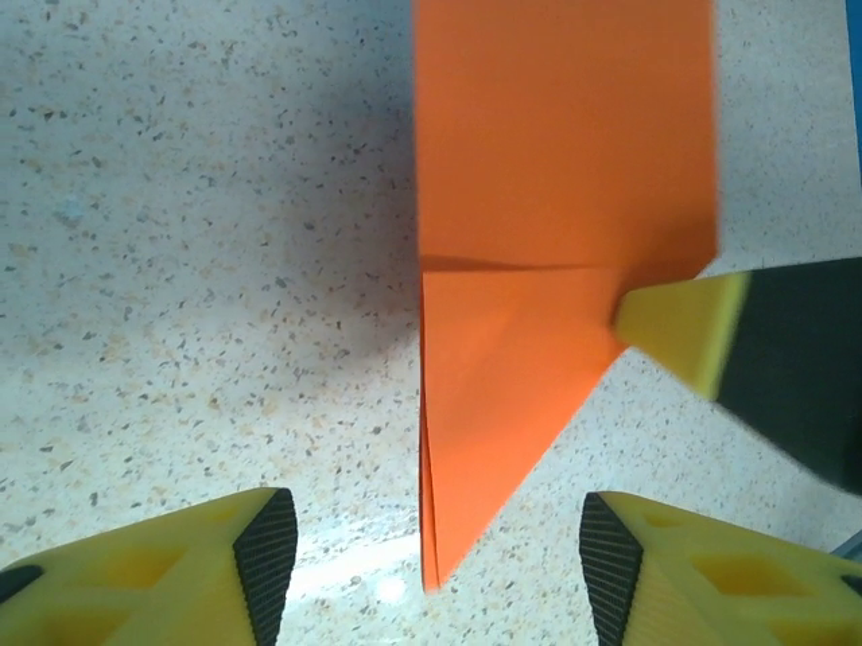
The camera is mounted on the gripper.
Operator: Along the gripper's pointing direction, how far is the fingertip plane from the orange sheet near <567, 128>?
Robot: 4.2 in.
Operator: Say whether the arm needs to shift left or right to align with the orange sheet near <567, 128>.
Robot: Right.
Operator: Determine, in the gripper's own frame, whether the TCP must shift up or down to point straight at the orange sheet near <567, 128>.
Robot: Up.
